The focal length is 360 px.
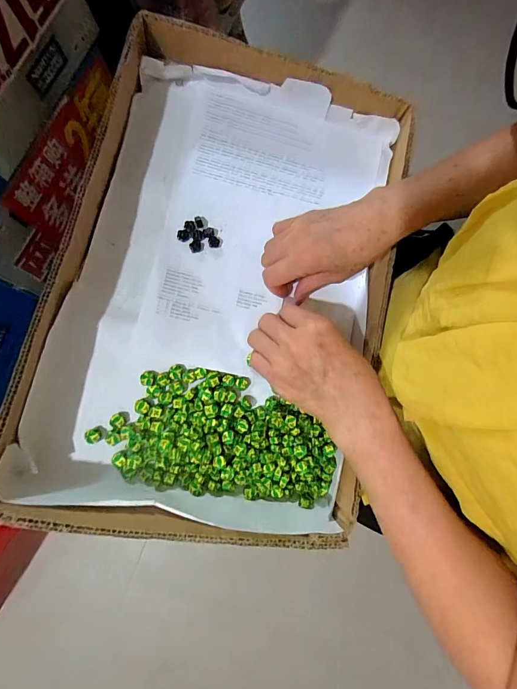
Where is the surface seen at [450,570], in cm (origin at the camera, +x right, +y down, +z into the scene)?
(13.2, 15.3, 25.1)

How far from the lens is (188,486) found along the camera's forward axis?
330mm

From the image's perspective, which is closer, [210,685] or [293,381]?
[293,381]

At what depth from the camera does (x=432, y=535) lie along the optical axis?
258 millimetres

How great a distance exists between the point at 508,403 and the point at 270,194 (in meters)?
0.30

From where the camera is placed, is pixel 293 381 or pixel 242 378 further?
pixel 242 378

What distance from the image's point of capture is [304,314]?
11.76 inches

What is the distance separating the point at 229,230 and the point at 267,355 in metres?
0.14

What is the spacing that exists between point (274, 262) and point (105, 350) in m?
0.17

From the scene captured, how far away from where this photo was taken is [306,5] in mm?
990

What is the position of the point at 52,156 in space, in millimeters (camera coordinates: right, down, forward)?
(-222, -205, 387)

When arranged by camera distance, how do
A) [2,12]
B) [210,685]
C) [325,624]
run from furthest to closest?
[325,624], [210,685], [2,12]

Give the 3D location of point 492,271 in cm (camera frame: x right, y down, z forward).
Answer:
(12.6, -4.0, 18.5)

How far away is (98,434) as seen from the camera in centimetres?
32.5

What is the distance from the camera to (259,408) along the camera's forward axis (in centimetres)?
34.7

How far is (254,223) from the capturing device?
14.45 inches

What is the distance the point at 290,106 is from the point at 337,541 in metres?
0.42

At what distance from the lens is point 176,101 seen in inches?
14.64

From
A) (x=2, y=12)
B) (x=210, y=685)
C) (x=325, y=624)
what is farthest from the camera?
(x=325, y=624)

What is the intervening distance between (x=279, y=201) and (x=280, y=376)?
193 mm

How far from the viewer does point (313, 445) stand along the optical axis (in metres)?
0.35

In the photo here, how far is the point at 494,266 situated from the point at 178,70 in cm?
35.2

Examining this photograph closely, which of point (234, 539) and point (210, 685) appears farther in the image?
point (210, 685)
